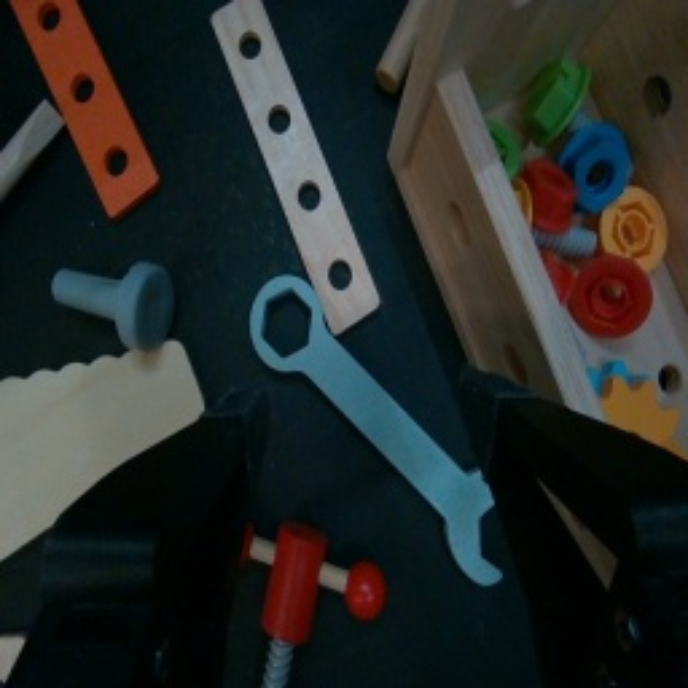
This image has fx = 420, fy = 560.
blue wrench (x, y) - [374, 420]
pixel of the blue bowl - not in the image
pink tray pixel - not in the image
